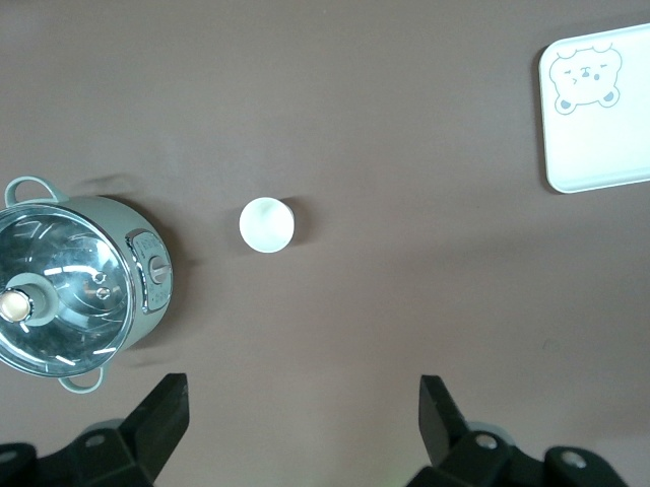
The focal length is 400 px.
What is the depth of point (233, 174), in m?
0.62
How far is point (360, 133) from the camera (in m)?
0.60
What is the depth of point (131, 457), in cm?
9.6
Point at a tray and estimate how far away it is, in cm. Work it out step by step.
Pixel: (594, 75)
Endpoints: (593, 34), (603, 186)
Apparent size = sqrt((603 - 593)**2 + (186 - 34)**2) = 152 px
True size ~ 22.0 cm
Distance = focal length * true size / apparent size = 400 * 22.0 / 152 = 57.9 cm
